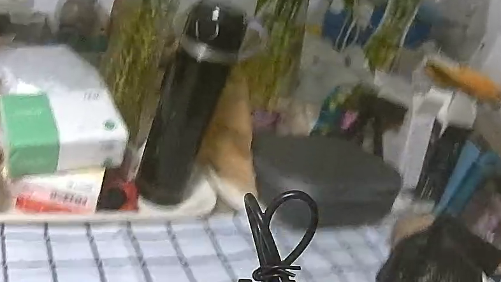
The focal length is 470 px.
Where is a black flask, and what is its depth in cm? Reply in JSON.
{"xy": [213, 30], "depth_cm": 44.5}
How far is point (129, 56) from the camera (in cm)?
56.6
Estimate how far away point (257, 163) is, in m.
0.59
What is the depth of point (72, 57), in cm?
58.8
